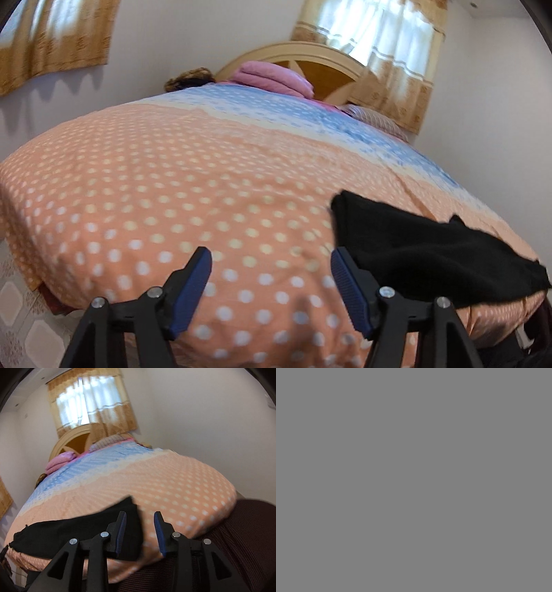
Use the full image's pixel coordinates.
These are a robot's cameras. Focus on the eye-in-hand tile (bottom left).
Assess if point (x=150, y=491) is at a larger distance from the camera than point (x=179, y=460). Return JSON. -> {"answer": false}
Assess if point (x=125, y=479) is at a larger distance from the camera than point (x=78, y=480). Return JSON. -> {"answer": false}
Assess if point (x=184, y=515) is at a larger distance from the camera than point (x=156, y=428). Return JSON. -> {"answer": false}
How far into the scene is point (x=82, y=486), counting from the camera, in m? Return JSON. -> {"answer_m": 0.502}
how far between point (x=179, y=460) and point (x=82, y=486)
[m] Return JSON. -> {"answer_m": 0.480}
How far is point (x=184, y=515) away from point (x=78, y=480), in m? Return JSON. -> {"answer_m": 0.653}
